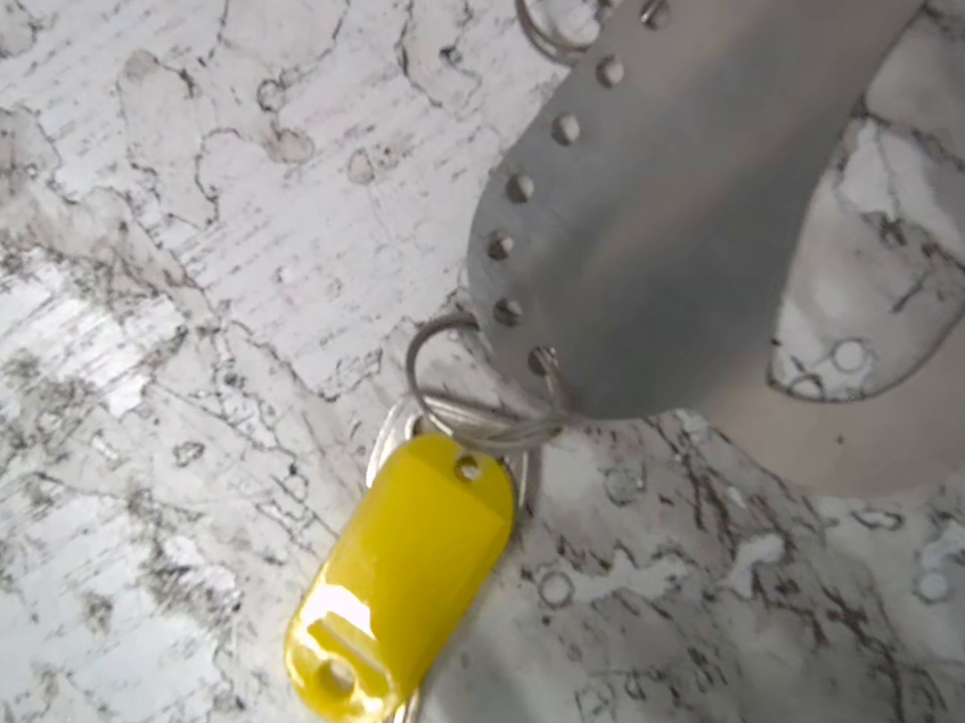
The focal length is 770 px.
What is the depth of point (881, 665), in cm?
11.7
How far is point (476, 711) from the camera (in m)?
0.12
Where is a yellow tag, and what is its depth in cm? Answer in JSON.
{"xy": [423, 540], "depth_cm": 11.5}
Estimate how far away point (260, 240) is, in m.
0.12
